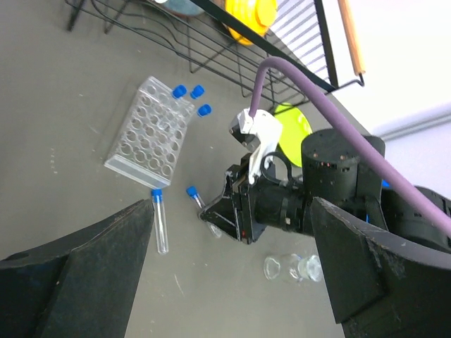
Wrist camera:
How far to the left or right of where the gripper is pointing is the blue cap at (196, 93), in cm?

left: 4.5cm

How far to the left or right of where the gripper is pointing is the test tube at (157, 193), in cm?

left: 9.6cm

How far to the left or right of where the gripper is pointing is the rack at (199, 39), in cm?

left: 5.9cm

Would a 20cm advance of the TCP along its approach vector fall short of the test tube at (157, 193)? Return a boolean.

false

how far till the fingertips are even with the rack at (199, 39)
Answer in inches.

about 16.7in

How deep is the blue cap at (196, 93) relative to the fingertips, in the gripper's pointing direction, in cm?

about 21.6cm

